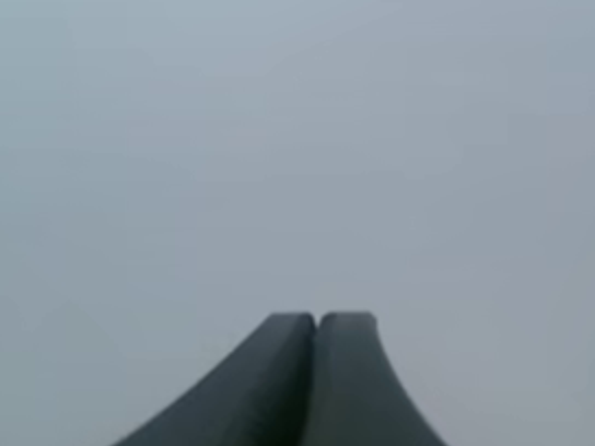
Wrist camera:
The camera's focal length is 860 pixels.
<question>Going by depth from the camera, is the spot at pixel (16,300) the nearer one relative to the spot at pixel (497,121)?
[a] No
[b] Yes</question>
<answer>a</answer>
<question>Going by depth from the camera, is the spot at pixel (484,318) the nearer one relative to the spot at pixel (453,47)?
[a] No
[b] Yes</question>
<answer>a</answer>
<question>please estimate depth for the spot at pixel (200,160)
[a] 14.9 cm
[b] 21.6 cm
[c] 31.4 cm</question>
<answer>c</answer>
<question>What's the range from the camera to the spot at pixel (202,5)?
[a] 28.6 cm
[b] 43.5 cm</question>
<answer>a</answer>
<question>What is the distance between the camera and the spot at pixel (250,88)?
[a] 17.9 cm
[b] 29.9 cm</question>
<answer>b</answer>
